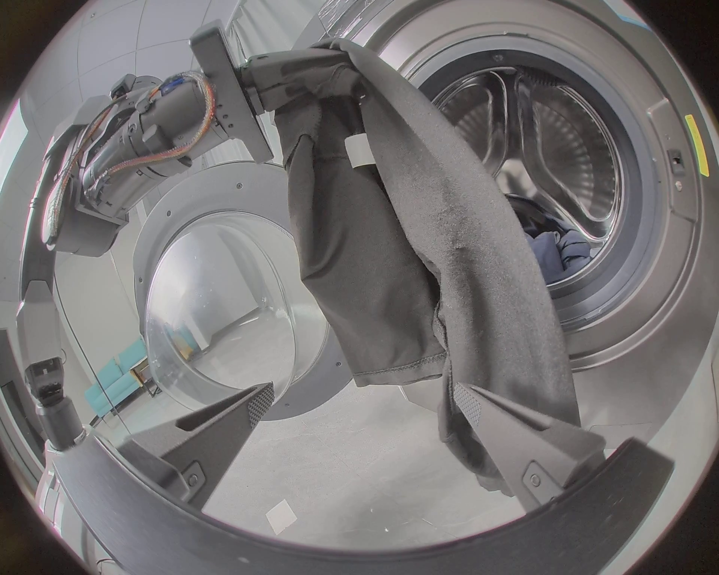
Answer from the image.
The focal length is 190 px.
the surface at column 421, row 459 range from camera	32.9 centimetres.
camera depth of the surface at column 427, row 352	15.5 centimetres.
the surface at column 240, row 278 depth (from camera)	25.8 centimetres.
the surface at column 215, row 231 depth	23.4 centimetres.
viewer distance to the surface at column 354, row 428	48.8 centimetres.
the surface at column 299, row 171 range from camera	11.5 centimetres.
